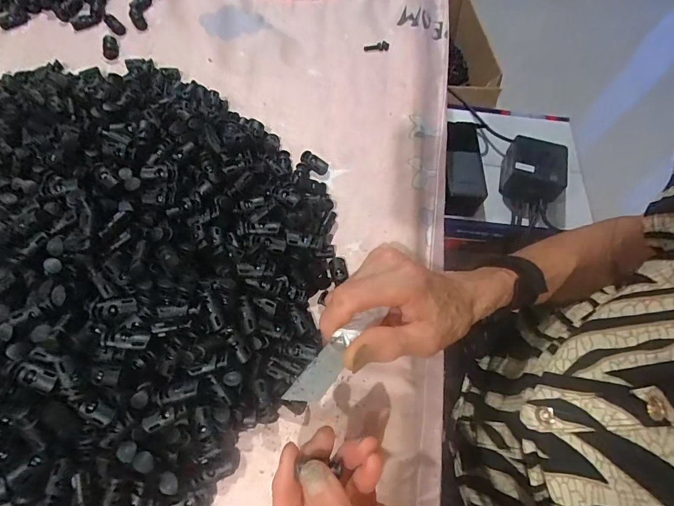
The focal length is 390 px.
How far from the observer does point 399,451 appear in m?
0.27

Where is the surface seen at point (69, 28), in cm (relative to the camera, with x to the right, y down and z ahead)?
(-30.4, -25.6, 44.4)

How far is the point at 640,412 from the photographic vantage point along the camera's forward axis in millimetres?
237

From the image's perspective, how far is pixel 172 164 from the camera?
30.4cm

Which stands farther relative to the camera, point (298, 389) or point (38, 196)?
point (38, 196)

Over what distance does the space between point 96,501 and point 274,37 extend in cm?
45.1

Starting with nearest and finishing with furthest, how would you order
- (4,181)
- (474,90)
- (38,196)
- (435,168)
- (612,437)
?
(612,437) < (38,196) < (4,181) < (435,168) < (474,90)

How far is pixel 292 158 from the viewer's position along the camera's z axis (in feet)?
1.24

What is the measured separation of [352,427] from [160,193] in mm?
224

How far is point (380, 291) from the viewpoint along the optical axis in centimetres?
24.7

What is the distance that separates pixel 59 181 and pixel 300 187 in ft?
0.60

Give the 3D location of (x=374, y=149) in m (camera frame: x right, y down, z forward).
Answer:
(0.038, -0.104, 0.386)

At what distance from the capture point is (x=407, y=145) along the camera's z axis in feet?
1.27

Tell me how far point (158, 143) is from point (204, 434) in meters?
0.22

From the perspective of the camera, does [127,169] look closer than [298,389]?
No

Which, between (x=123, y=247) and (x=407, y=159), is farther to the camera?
(x=407, y=159)

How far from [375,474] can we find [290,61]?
1.372 feet

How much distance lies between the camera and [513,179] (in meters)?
0.53

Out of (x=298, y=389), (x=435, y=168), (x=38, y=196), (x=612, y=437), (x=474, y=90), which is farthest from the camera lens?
(x=474, y=90)

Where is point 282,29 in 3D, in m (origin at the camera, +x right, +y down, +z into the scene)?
(-0.063, -0.261, 0.453)

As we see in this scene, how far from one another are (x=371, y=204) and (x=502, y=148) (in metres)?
0.34

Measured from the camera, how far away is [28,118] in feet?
1.06

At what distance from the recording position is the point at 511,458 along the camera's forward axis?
0.33m
